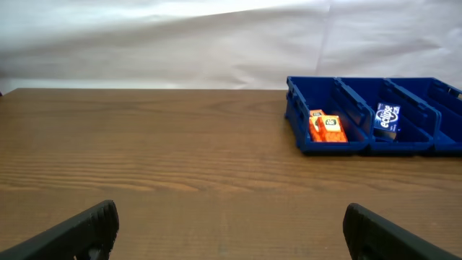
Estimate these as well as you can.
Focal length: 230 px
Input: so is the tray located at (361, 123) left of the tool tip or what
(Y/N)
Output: N
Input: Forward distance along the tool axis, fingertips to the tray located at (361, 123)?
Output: 27.3cm ahead.
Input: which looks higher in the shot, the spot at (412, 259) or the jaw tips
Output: The jaw tips are higher in the shot.
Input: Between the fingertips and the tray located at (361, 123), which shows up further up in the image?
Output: In the image, the tray located at (361, 123) appears further up.
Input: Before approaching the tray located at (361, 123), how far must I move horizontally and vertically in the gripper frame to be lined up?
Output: It's 19.4cm right and 7.8cm down in the gripper's frame.
